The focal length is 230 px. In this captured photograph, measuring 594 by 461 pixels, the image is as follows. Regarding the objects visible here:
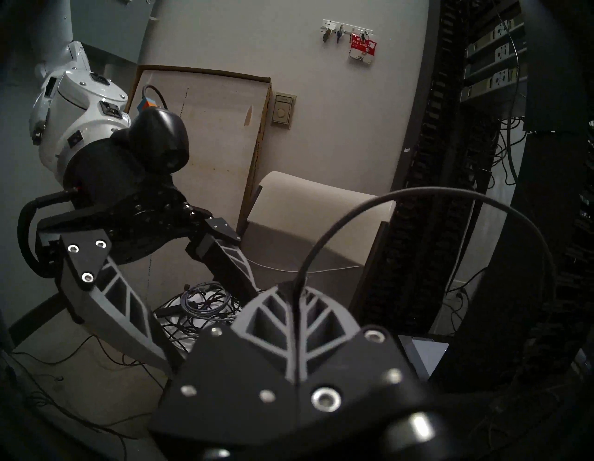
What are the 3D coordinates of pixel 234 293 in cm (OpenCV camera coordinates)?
(-5.1, 5.8, 18.9)

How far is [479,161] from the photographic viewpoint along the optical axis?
0.799 m

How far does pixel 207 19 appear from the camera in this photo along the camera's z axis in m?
0.849

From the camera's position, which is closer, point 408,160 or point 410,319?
point 408,160

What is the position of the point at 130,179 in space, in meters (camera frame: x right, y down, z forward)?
(-0.107, -0.030, 0.136)

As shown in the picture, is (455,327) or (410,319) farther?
(455,327)

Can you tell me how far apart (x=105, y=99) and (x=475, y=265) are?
4.808ft

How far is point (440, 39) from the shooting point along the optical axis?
0.691 meters

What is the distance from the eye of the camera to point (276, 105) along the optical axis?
36.11 inches

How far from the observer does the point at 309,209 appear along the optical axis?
0.777 m

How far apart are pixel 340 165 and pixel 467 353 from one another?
0.813 metres

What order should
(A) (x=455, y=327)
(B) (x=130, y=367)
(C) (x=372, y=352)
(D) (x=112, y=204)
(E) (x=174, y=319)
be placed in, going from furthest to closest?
(A) (x=455, y=327) → (B) (x=130, y=367) → (E) (x=174, y=319) → (D) (x=112, y=204) → (C) (x=372, y=352)

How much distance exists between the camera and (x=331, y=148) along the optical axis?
0.969 m

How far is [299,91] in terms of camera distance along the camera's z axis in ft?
3.018

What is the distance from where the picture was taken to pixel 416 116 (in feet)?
2.738

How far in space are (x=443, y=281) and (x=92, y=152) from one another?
1.170 metres

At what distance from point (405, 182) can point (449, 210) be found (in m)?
0.219
